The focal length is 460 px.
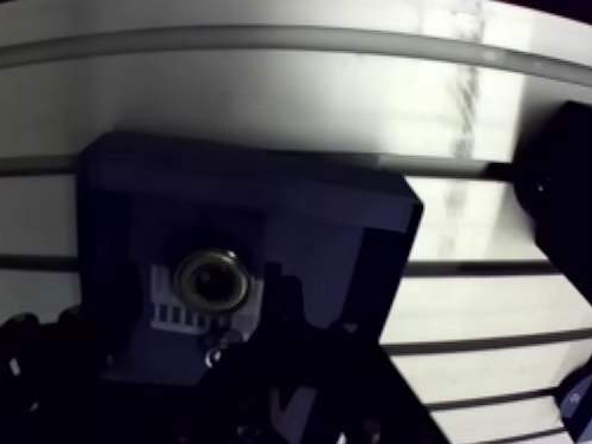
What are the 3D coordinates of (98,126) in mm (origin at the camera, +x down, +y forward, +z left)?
(-39, 170, 80)

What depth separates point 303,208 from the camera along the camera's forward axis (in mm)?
157

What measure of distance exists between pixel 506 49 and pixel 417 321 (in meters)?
0.14

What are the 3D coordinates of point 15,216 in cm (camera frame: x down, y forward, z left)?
(-0.3, 18.4, 13.2)

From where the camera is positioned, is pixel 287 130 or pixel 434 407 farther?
pixel 434 407

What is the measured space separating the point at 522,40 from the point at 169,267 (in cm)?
18.1

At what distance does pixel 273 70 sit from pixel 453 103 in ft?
0.24

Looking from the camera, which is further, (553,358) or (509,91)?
(553,358)

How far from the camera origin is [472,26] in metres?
0.16

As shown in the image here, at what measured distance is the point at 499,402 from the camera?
25.8 centimetres

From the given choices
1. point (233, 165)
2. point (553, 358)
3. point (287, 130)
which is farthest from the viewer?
point (553, 358)

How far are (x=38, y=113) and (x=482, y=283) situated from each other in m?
0.22

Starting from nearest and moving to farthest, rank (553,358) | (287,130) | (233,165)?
(233,165)
(287,130)
(553,358)

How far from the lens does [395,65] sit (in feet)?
0.55

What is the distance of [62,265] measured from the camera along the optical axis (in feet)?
0.66

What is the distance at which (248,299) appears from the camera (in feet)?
0.66

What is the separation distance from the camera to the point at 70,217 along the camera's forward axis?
0.19 meters

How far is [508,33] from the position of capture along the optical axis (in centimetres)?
16.1

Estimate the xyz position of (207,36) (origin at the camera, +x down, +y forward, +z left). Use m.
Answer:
(-0.073, 0.164, 0.034)

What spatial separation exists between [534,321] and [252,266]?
162 mm

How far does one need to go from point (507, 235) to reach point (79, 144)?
0.20 m

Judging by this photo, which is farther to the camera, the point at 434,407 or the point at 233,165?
the point at 434,407

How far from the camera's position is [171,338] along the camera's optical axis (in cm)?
20.8
